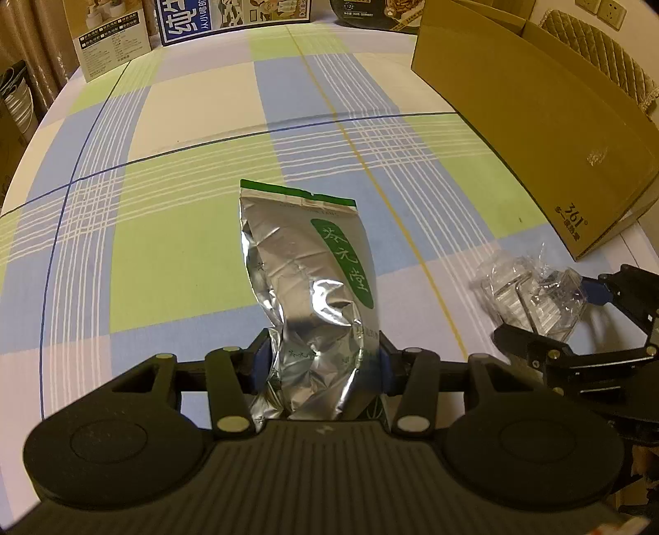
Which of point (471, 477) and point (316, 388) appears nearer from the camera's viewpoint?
point (471, 477)

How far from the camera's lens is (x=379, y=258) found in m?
0.206

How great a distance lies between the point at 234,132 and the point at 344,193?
0.128 metres

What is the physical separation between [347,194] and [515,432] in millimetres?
207

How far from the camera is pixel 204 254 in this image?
20.0 centimetres

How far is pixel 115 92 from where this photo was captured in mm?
316

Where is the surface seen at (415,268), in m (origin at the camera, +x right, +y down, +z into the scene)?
(0.062, 0.004, 0.204)

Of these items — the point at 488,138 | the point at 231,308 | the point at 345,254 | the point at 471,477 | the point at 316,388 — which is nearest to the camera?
the point at 471,477

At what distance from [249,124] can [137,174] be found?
0.119 meters

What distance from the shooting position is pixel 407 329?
7.11 inches

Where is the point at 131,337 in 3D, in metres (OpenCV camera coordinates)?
(-0.123, 0.048, 0.165)

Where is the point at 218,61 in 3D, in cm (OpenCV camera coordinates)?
(-15.1, -28.8, 35.4)

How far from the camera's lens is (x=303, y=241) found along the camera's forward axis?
14.3 cm

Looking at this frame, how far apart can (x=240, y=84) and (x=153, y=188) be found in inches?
7.08

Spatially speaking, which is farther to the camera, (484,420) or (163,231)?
(163,231)

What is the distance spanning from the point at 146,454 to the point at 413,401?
0.063m

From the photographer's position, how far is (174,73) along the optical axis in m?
0.336

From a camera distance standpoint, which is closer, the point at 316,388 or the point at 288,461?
the point at 288,461

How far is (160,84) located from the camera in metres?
0.321

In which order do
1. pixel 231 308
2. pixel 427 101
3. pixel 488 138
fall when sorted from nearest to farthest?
pixel 231 308
pixel 488 138
pixel 427 101

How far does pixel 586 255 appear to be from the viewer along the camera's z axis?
22.1cm

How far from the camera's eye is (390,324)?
0.597 feet

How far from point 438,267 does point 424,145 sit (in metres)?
0.139
